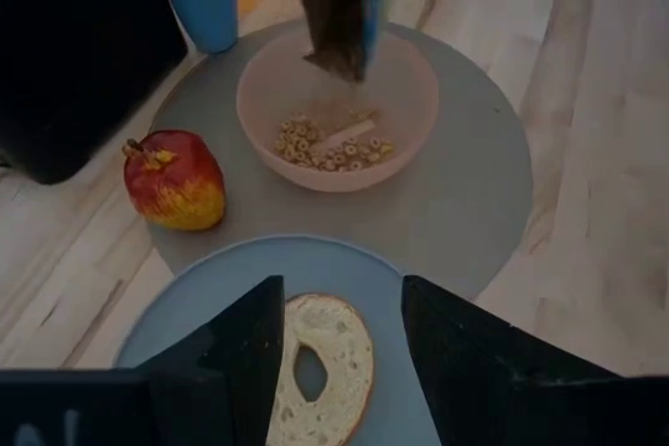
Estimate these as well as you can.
the spoon at (352,130) side relative to gripper (left/right) ... right
gripper aim correction toward the bagel at (320,366) (m) ... 0.01 to the left, then 0.15 down
gripper advance to level with the spoon at (352,130) (m) ... 0.32
approach-axis distance from the gripper tips to the bagel at (320,366) (m) ... 0.15
